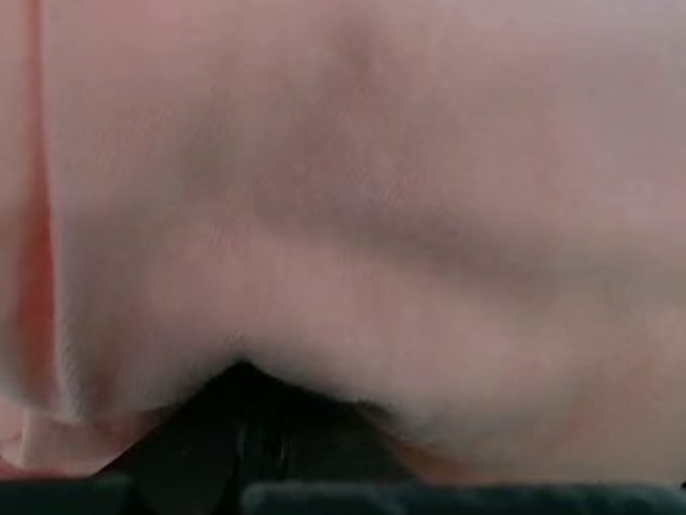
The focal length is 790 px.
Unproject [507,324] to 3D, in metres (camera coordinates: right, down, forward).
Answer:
(0.025, 0.010, 0.120)

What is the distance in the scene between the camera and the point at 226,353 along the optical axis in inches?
4.31

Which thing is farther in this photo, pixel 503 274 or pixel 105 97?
pixel 503 274

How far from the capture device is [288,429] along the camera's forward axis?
96 millimetres

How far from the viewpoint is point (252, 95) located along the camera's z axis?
104 millimetres

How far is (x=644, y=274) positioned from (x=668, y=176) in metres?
0.016

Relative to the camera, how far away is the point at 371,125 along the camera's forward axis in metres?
0.111

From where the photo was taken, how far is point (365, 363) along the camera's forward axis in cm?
11.0

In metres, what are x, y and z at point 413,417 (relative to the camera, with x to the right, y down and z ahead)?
(0.010, 0.023, 0.113)

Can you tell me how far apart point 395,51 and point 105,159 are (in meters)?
0.042

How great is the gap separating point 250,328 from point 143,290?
0.015 m

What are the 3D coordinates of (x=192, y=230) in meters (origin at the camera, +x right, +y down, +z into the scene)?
(-0.021, -0.004, 0.106)

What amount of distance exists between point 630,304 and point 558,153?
0.092 ft

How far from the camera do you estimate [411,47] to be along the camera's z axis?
111 mm

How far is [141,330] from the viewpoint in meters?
0.107

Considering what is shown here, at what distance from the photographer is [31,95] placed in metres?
0.097

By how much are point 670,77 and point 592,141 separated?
0.065 ft

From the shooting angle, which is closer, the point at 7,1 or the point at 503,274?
the point at 7,1

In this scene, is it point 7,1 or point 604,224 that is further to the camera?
point 604,224

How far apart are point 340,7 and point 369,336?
1.80 inches

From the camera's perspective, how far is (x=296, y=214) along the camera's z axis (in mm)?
110
